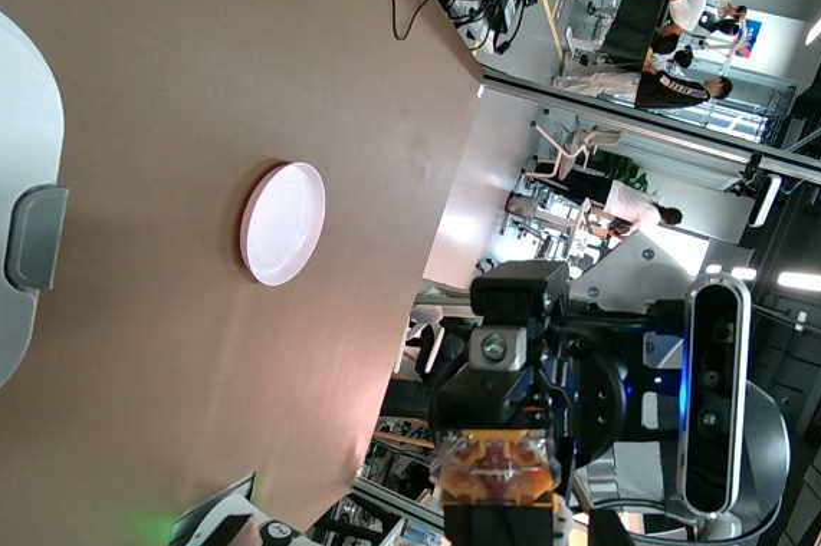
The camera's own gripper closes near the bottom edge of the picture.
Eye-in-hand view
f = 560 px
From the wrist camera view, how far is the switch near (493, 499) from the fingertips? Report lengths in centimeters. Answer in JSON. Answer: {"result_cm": 2.2}
